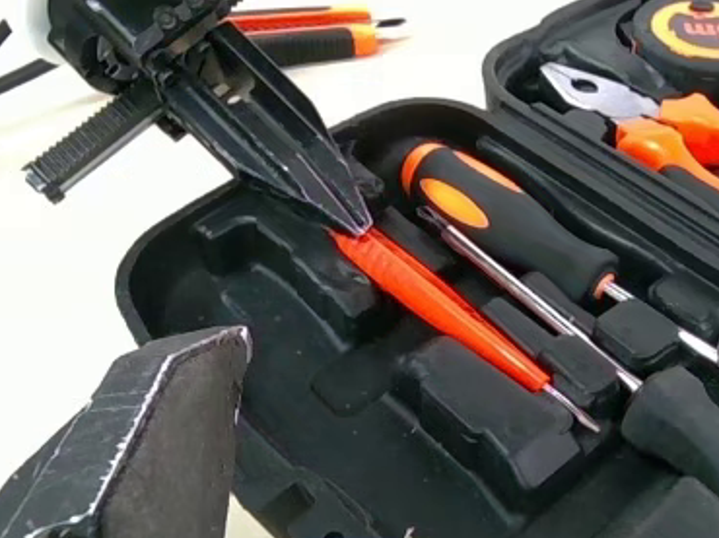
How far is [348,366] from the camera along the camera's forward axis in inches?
9.01

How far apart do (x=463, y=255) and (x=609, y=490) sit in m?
0.09

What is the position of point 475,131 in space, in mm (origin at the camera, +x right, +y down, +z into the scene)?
(41, -49, 273)

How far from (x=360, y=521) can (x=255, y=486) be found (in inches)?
1.07

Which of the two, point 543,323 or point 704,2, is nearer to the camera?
point 543,323

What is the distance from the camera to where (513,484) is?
0.604ft

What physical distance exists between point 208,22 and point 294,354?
99mm

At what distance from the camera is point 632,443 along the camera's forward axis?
0.20 m

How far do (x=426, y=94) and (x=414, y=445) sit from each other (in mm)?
166

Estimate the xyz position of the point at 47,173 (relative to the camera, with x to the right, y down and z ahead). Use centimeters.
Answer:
(-9.2, -2.8, 24.0)

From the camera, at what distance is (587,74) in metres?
0.29

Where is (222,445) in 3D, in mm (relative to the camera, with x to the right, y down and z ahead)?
(-16, 21, 89)

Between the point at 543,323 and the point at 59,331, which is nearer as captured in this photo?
the point at 543,323

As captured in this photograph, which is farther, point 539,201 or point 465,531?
point 539,201

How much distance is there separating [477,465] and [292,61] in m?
0.22

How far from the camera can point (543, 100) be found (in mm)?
298

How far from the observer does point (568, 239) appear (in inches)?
9.18

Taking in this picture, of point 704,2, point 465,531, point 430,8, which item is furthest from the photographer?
point 430,8

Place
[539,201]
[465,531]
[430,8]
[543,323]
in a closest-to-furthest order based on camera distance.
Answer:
[465,531] < [543,323] < [539,201] < [430,8]

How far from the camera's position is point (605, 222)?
237 mm

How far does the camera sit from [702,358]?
0.20 meters

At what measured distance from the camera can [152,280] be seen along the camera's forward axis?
240 mm

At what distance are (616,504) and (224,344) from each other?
0.428 feet
